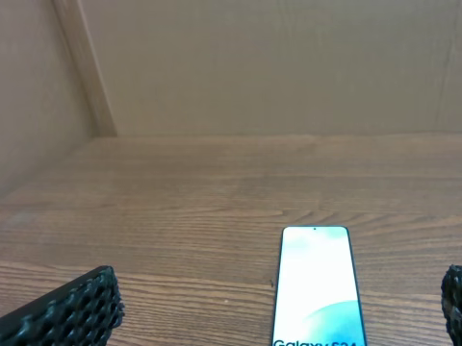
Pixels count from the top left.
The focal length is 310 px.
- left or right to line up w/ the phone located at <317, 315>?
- Right.
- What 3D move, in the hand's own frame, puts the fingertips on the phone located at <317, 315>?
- 0.038 m right; 0.151 m down; 0.113 m forward.
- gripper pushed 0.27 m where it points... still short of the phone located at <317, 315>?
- No.
